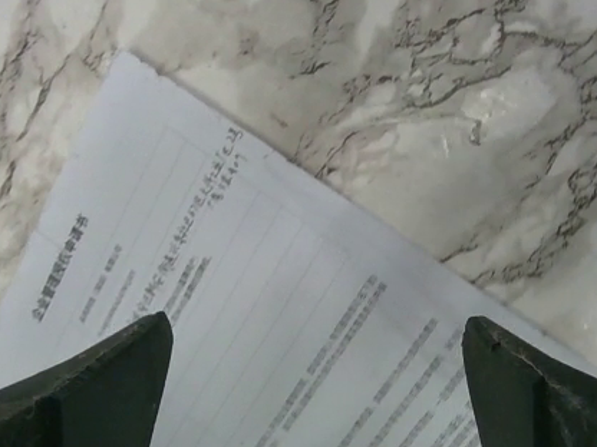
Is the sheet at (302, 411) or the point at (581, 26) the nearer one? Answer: The point at (581, 26)
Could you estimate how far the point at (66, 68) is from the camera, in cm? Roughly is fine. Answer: 26 cm
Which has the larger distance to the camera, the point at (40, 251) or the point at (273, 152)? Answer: The point at (40, 251)
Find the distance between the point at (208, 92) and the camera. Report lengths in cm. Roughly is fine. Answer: 24 cm
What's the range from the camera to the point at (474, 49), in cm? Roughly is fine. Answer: 21 cm
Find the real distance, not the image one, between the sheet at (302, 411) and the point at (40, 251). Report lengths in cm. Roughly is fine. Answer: 14 cm
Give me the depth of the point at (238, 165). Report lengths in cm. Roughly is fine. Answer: 24 cm
